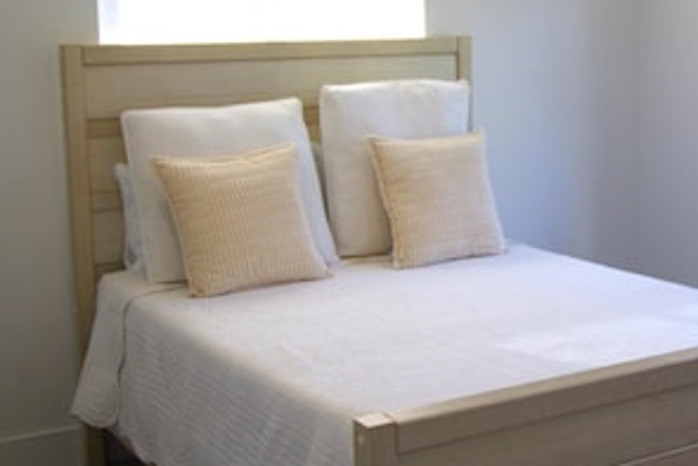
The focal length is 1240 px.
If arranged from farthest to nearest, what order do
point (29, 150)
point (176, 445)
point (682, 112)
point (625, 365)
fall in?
1. point (682, 112)
2. point (29, 150)
3. point (176, 445)
4. point (625, 365)

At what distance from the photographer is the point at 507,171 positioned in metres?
4.51

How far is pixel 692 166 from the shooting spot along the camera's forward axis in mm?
4536

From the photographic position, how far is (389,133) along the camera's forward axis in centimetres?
393

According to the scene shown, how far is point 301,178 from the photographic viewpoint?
3735mm

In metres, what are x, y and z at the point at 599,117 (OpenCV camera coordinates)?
(0.96, -0.44, 4.67)

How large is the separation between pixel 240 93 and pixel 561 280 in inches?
46.5

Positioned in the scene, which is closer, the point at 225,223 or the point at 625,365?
the point at 625,365

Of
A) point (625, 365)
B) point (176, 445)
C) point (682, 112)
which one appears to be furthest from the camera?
point (682, 112)

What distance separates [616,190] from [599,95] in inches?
14.8

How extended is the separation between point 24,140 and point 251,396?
54.0 inches

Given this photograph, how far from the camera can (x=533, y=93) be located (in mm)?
4534

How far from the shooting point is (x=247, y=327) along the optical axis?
308 centimetres

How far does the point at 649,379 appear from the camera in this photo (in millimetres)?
2428

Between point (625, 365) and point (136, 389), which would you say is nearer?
point (625, 365)

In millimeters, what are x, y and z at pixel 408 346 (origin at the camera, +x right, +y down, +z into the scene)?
(137, 260, 2865)

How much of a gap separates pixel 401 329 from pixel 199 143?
0.97 m

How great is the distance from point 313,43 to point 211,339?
1344 mm

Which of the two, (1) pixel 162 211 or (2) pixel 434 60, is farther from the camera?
(2) pixel 434 60

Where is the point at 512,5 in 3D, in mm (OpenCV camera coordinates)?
(588, -820, 4434)

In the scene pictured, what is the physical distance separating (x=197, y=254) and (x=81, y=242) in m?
0.49

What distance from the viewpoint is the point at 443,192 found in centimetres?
380

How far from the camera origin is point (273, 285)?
350 centimetres
